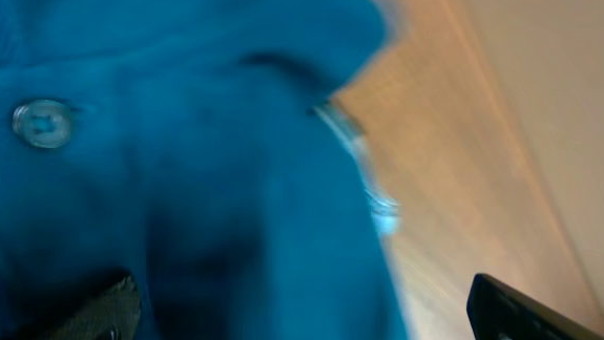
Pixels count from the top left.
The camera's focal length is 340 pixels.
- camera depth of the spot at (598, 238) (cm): 55.5
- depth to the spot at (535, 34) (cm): 34.1
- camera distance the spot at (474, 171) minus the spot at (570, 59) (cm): 9.0
